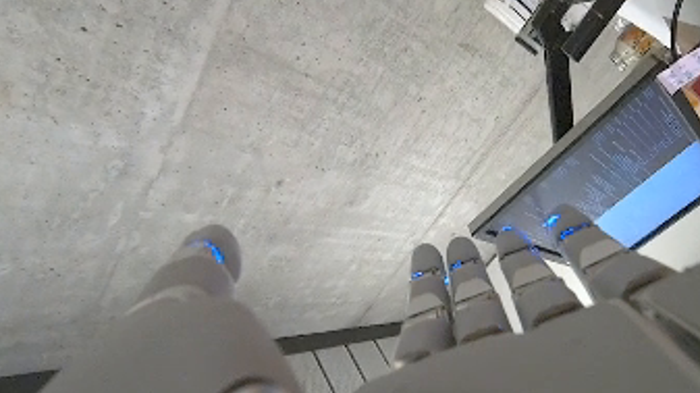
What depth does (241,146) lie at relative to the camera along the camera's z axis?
1.230 m

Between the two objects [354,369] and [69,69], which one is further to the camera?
[354,369]

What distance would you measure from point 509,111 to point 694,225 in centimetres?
99.0

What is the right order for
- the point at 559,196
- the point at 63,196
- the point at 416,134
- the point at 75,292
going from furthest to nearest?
the point at 416,134
the point at 75,292
the point at 63,196
the point at 559,196

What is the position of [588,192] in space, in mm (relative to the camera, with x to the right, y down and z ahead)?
(439, -6, 808)

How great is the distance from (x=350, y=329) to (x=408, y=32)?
4.581 ft

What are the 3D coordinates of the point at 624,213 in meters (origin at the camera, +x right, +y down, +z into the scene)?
(0.582, 0.033, 0.926)

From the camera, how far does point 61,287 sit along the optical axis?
1.236 metres

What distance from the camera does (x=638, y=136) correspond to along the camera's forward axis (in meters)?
0.726

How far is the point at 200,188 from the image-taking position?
4.091ft

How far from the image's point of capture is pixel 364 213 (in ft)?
5.503

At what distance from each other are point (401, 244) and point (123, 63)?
1276 millimetres

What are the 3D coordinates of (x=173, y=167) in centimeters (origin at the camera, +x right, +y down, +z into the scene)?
(-42.6, -6.2, 117.2)

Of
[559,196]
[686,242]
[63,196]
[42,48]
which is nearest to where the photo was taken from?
[559,196]

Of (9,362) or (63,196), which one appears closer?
(63,196)

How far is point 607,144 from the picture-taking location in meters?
0.714

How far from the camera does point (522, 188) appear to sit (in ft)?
2.425

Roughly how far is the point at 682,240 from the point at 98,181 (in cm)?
219.9

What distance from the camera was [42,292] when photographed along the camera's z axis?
121.8cm

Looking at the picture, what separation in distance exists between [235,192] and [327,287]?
703 millimetres

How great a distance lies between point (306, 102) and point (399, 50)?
0.291 m

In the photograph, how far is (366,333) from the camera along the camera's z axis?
225.5 centimetres

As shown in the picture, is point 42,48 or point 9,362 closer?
point 42,48
